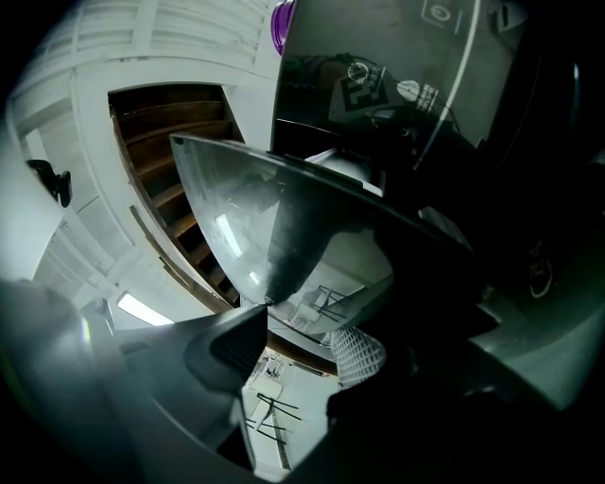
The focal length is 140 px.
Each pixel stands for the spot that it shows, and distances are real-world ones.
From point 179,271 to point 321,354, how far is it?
1.550 meters

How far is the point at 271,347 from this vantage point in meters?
1.160

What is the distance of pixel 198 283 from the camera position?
138.5 centimetres

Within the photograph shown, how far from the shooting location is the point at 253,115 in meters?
1.278

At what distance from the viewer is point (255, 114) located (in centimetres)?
127.0

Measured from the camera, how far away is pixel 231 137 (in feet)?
4.762

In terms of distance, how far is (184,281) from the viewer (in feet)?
4.179

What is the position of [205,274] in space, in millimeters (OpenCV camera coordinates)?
(-851, 328, 1107)

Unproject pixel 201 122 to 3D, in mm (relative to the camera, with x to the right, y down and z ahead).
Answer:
(-1042, -1205, 1060)

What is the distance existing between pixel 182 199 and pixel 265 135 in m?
1.100

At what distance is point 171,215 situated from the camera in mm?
930

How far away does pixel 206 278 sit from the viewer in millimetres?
1111

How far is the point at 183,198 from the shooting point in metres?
0.979

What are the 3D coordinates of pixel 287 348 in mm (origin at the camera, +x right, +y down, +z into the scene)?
(-134, 1080, 1184)
